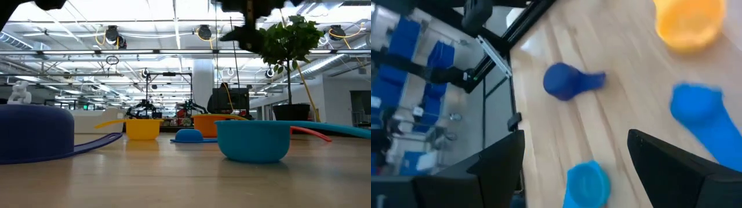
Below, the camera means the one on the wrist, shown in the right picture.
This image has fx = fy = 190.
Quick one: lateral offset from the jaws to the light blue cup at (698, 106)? Right 6.0in.
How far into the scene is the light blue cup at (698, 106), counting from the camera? 8.5in.
